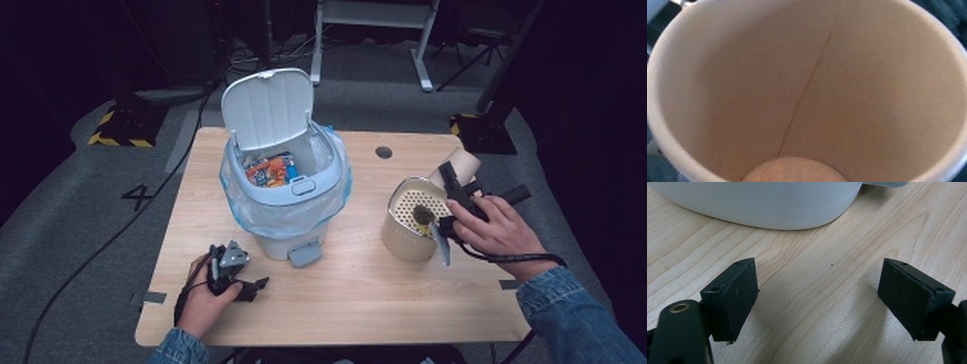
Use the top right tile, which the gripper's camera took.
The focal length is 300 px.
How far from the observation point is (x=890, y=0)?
0.090m

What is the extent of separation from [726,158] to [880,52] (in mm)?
77

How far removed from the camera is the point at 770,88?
13.0 centimetres

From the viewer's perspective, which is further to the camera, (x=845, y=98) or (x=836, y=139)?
(x=836, y=139)

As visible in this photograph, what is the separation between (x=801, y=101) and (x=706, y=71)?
61 millimetres

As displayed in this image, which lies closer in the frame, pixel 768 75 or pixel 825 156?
pixel 768 75

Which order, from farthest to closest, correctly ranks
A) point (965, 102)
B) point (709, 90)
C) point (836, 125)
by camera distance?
point (836, 125) → point (709, 90) → point (965, 102)

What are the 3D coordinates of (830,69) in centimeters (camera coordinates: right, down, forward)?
(0.9, -0.9, 12.3)

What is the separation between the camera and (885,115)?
10.8cm

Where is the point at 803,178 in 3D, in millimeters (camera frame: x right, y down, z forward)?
(-2, 44, 155)

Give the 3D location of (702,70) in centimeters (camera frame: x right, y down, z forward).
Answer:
(-3.1, -0.6, 8.7)

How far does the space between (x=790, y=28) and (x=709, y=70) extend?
1.27 inches

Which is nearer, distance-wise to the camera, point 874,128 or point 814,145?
point 874,128

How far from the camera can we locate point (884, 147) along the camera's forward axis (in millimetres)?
113

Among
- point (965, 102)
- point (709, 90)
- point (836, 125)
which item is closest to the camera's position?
point (965, 102)

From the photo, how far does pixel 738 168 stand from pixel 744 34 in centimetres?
7.5

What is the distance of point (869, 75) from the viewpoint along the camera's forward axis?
0.108m

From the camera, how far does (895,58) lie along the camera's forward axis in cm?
9.5

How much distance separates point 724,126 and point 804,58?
0.136ft

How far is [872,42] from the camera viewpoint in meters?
0.099

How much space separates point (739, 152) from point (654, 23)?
2102 millimetres

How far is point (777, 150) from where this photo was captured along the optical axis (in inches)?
6.41

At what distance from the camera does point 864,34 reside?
10.0 cm
